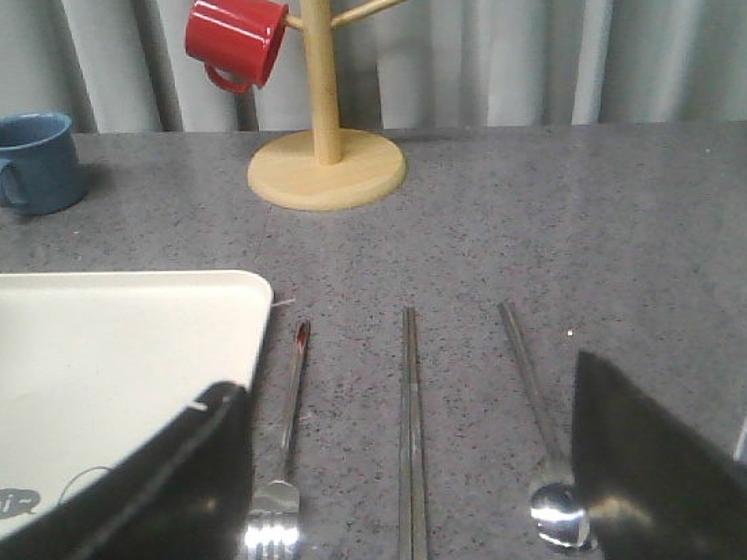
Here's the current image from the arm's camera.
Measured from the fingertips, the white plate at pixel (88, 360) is 37.2 centimeters away.
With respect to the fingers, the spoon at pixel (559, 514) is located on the right.
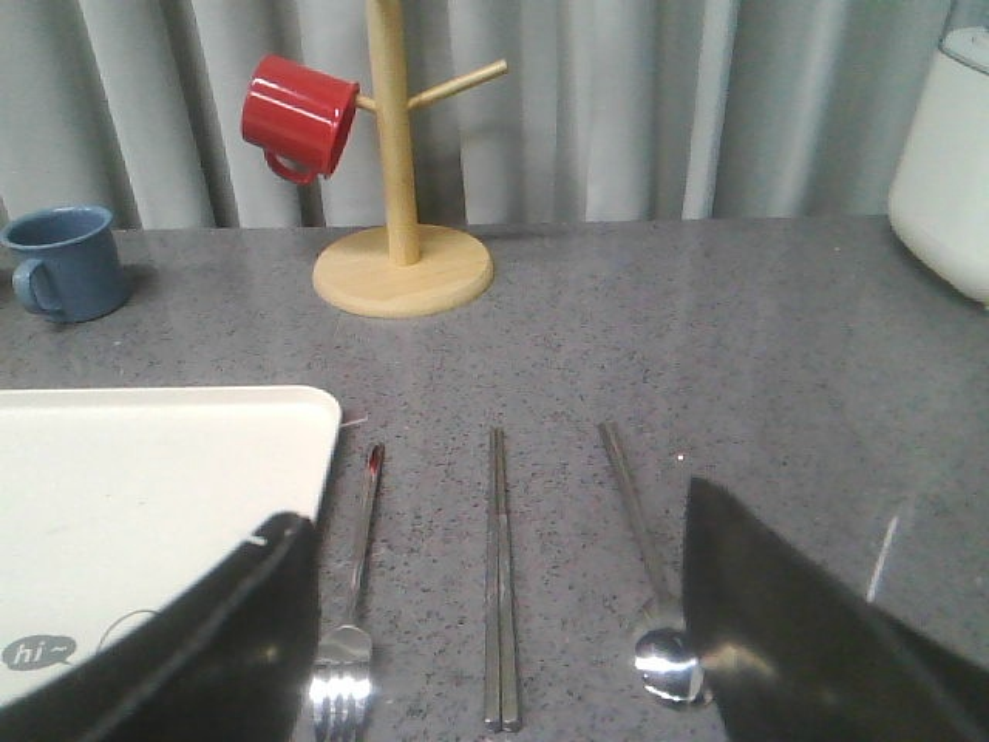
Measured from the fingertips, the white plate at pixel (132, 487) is 37.2 centimeters away.
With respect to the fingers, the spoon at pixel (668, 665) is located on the right.
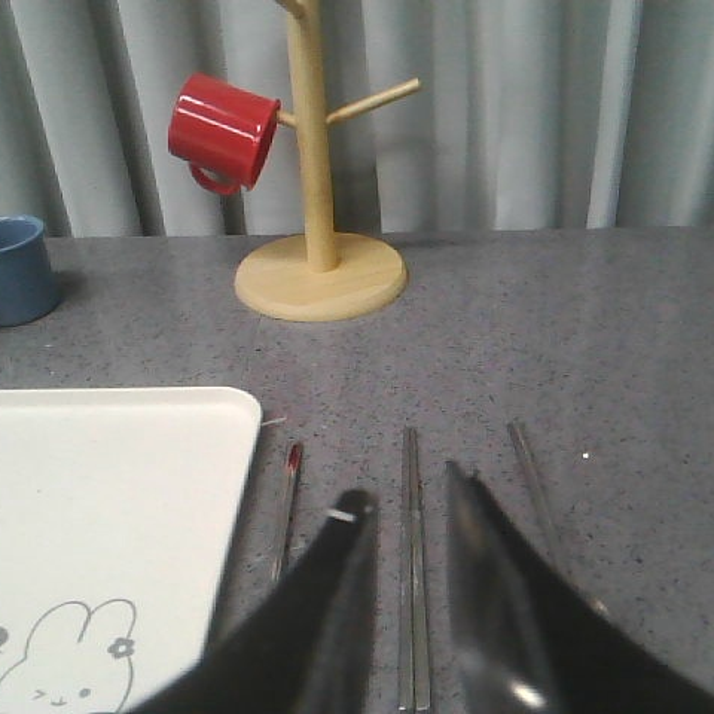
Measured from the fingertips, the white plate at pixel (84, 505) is 35.5 centimeters away.
